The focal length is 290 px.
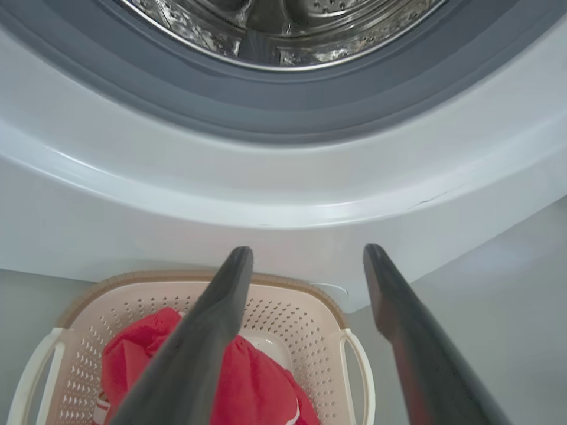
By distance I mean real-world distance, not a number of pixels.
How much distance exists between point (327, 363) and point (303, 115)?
28.0 centimetres

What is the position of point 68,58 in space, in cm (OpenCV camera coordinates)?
(-14.7, -10.6, 20.7)

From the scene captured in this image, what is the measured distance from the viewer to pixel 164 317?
11.30 inches

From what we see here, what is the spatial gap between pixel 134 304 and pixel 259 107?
244mm

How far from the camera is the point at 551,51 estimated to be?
0.145 meters

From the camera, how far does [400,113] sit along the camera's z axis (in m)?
0.197

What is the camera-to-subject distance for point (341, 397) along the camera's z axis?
0.992 feet

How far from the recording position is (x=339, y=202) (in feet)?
0.888

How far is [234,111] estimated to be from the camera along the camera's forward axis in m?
0.231

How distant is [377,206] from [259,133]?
0.403 ft

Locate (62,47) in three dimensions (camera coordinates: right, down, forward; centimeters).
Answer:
(-14.8, -11.1, 20.1)

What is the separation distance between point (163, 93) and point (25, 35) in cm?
8.9

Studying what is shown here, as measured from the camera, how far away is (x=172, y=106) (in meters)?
0.228

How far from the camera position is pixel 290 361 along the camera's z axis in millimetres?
378

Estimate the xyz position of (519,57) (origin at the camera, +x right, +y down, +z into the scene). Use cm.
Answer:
(13.5, -9.0, 15.2)

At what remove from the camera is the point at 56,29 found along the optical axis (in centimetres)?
19.1
